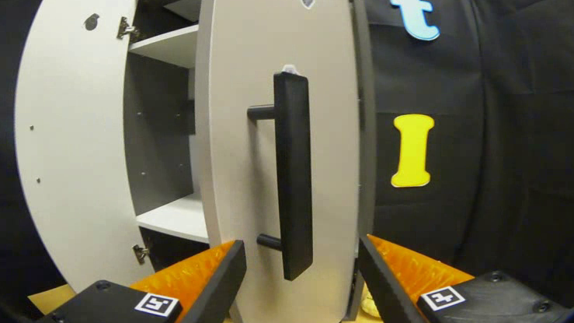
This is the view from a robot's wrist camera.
Q: which one closer to camera, the spot at pixel 408,222 or the cabinet at 160,102?
A: the cabinet at 160,102
Q: What distance separates the spot at pixel 394,93 from the camera, in meters?
A: about 0.813 m
Q: Find the distance between the spot at pixel 168,258 and the camera. In meters, please.
A: about 0.591 m
Q: How far does the camera sit from the spot at pixel 398,64, in meters?
A: about 0.789 m
Q: is the spot at pixel 450,256 behind the spot at pixel 397,19 depth-wise
A: yes
Q: The spot at pixel 467,236 — depth, in meters?
A: about 0.847 m
Q: Straight-line distance, the spot at pixel 467,236 to the cabinet at 160,102, in meters?
A: about 1.290 m
Q: Q: distance between the spot at pixel 168,258 and the spot at pixel 450,256, in meters?
A: about 1.121 m
